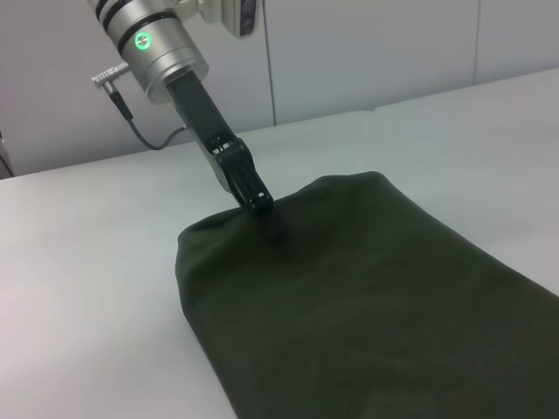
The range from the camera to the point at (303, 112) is 89 cm.
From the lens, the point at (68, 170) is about 75 cm away.
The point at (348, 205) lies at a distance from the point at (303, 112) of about 38 cm.
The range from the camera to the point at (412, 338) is 36 cm.
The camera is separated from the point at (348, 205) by 55 cm.
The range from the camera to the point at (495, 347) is 34 cm.
